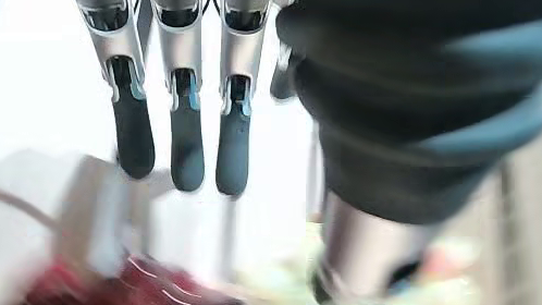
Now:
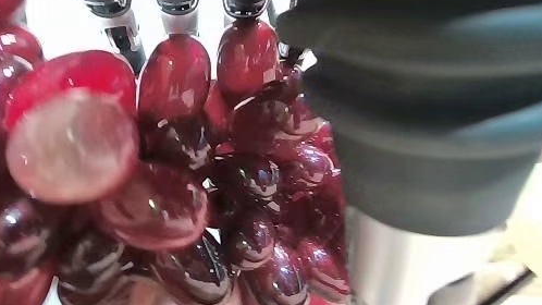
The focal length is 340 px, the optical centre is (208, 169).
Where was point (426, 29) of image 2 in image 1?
on the gripper
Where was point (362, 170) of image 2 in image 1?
on the gripper
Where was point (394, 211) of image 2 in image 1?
on the gripper
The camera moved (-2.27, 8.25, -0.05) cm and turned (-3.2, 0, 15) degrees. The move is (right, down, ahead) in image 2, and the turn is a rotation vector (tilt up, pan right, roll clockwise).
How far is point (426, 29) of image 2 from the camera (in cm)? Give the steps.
Same point in image 1: it moves with the camera, so can't triangulate
Depth by eye: about 4.4 cm
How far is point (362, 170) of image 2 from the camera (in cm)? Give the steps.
Same point in image 1: it moves with the camera, so can't triangulate
Depth by eye: about 6.1 cm
